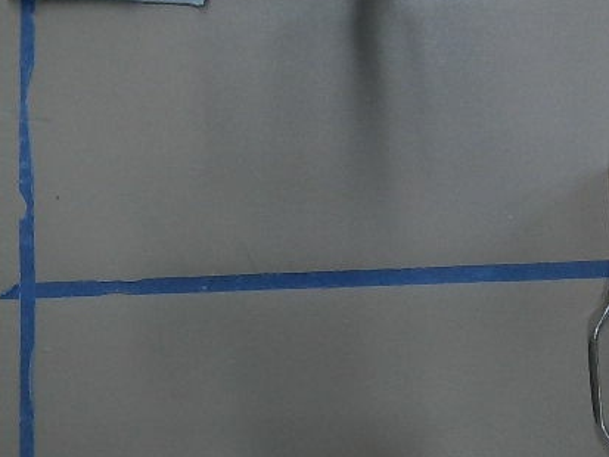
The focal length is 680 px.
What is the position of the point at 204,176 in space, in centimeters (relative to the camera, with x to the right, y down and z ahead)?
(-6.1, -3.2, 42.2)

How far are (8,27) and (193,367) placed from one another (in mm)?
249

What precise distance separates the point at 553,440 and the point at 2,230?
14.08 inches

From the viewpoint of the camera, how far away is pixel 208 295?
416 millimetres

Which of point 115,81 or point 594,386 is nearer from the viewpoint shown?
point 594,386

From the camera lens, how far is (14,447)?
42.5 centimetres

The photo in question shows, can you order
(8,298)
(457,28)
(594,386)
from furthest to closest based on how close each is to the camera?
(8,298), (457,28), (594,386)

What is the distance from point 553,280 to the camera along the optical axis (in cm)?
38.7

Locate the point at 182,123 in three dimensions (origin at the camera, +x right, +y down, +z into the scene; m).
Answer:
(-0.076, -0.065, 0.427)

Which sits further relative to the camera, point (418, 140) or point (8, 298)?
point (8, 298)

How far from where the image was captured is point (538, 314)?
15.21 inches

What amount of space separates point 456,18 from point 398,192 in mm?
110

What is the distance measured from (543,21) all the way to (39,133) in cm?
31.7

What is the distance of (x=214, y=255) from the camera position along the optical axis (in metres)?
0.417

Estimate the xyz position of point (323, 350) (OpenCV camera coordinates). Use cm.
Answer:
(1.1, 7.2, 40.3)

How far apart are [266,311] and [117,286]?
0.310 ft

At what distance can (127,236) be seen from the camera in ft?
1.398

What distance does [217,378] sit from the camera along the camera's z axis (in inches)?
16.16

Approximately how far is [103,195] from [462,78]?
0.230 meters

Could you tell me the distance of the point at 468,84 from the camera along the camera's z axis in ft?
1.325

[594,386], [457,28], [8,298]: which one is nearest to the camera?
[594,386]

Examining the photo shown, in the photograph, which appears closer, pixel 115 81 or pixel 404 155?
pixel 404 155

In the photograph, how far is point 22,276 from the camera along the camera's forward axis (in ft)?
1.424
